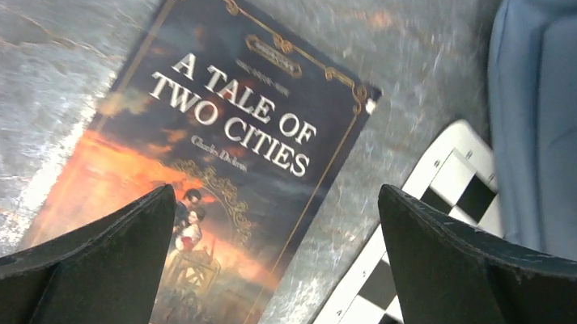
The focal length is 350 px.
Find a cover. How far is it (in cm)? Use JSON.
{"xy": [231, 117], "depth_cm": 21.1}
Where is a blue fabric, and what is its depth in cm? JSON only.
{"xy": [534, 18], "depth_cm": 27.6}
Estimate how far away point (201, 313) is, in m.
0.219
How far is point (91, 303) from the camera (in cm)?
8.3
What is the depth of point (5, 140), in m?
0.193
